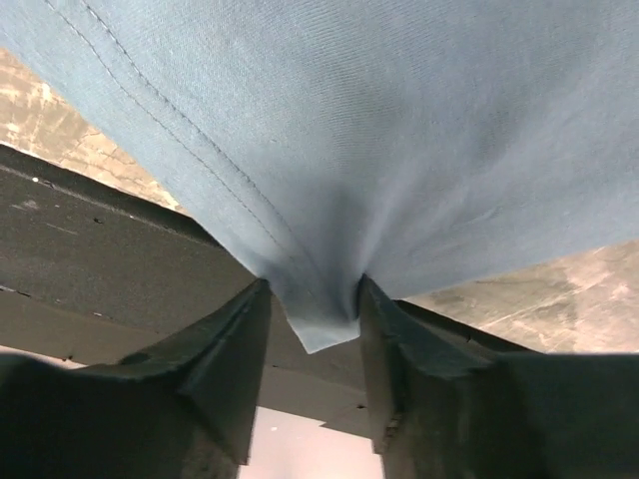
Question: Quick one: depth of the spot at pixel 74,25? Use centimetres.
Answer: About 8.6 cm.

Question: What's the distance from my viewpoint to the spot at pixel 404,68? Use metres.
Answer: About 0.090 m.

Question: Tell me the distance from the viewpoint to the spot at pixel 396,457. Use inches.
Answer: About 2.8 in.

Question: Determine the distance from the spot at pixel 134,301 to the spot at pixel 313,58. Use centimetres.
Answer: About 12.2 cm.

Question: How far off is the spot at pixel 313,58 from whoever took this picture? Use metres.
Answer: About 0.089 m.

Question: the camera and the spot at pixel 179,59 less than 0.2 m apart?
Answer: Yep.

